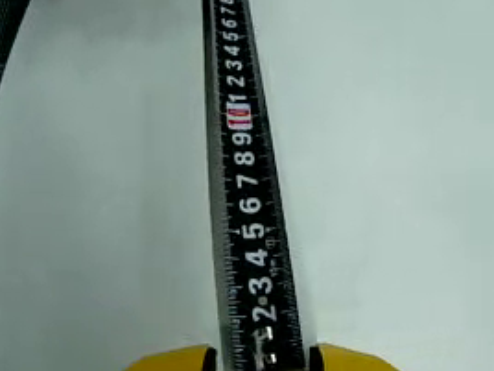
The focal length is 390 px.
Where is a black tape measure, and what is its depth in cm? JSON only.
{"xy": [255, 283], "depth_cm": 13.2}
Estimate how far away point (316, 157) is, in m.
0.160
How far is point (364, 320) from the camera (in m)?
0.130
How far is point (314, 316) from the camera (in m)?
0.132
